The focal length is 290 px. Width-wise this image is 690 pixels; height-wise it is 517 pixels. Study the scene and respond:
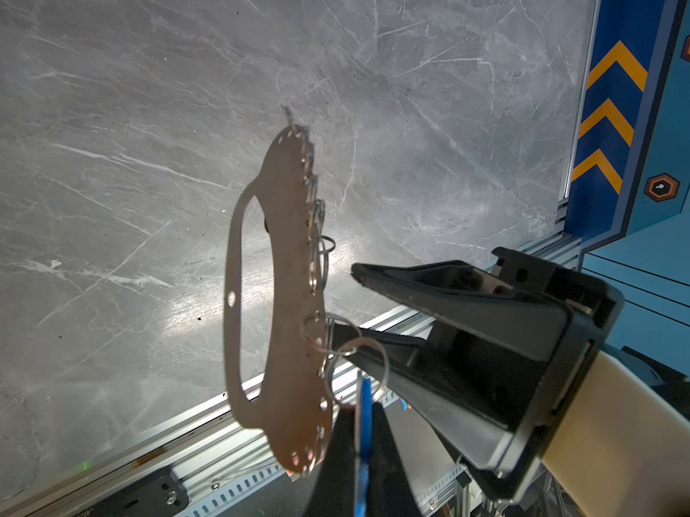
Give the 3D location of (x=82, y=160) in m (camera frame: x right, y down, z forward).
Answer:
(-0.209, -0.074, 0.243)

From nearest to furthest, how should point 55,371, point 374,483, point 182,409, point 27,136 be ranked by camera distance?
point 374,483 < point 27,136 < point 55,371 < point 182,409

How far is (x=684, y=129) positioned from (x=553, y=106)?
8.09 inches

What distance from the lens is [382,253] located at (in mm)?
397

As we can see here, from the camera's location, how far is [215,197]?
29.1 cm

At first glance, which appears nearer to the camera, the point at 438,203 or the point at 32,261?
the point at 32,261

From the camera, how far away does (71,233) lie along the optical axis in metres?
0.26

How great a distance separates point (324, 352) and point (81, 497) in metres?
0.40

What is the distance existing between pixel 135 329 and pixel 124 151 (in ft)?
0.52

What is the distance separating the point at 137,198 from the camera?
266 millimetres

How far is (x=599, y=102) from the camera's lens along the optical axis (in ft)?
1.68

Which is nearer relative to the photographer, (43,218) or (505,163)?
(43,218)

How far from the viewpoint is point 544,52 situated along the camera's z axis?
1.318 feet

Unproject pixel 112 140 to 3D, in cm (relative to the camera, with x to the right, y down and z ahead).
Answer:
(-18.8, -9.0, 24.6)

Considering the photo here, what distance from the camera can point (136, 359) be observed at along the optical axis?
12.28 inches

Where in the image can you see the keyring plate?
(289, 268)

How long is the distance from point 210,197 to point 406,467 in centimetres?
61.8

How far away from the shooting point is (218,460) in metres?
0.40
